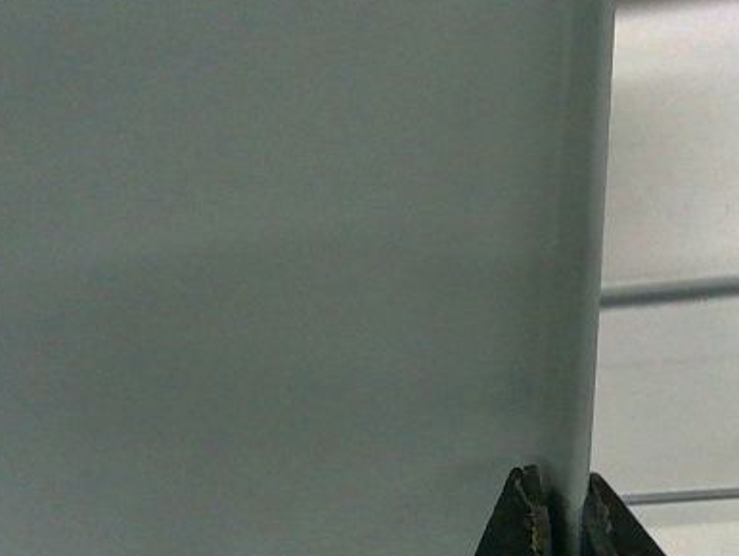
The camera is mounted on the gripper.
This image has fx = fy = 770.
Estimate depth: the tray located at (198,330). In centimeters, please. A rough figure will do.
Roughly 13 cm from the viewpoint.
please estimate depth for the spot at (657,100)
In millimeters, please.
Its depth is about 283 mm.
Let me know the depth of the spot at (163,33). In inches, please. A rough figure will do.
Around 6 in.
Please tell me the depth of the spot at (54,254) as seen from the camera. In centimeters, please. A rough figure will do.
15 cm.
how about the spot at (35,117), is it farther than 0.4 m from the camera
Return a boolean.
False
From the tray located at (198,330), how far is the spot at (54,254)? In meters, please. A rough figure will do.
It's about 0.03 m.
